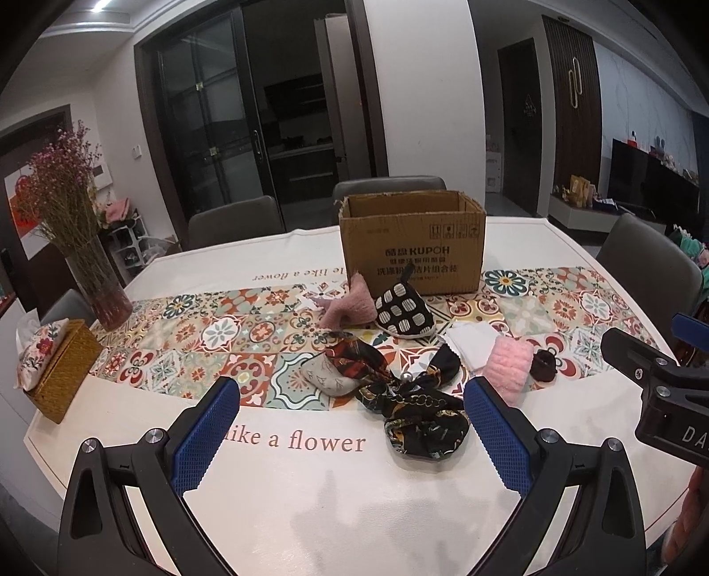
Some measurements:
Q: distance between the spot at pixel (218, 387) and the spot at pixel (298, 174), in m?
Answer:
Approx. 3.615 m.
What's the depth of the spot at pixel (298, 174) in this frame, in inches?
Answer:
Approx. 127.3 in.
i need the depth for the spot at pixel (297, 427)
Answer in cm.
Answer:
Approx. 30.3 cm.
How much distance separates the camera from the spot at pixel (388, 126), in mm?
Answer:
Approx. 1256 mm.
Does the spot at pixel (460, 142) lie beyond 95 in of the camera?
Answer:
No.
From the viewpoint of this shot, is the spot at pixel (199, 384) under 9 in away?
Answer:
No.
